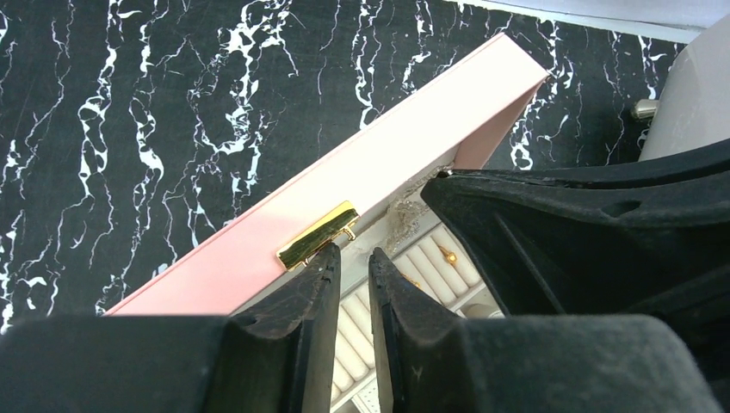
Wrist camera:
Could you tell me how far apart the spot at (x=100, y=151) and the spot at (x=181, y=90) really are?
9.8 centimeters
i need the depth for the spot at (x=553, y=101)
42.4 centimeters
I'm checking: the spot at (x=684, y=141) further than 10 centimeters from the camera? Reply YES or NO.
YES
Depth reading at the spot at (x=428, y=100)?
14.5 centimeters
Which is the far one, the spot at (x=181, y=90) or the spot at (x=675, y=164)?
the spot at (x=181, y=90)
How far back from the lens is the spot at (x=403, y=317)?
7.8 centimeters
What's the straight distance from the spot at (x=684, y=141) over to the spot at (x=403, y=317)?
34.8 centimeters
